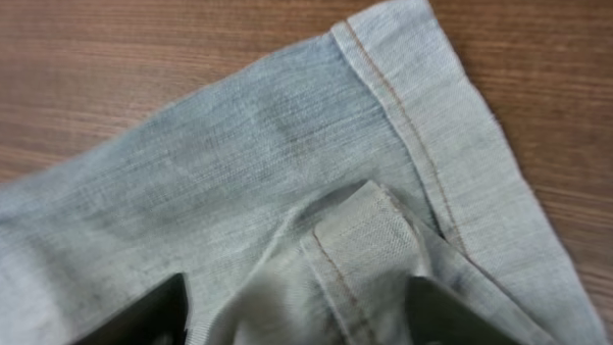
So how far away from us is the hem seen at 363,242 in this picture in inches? 4.8 inches
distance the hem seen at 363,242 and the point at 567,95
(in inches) 3.8 inches
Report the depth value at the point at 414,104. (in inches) 5.1 inches
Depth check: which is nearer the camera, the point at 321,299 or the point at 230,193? the point at 321,299
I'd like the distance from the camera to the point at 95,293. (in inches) 6.1 inches
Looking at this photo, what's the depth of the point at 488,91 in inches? 5.2 inches
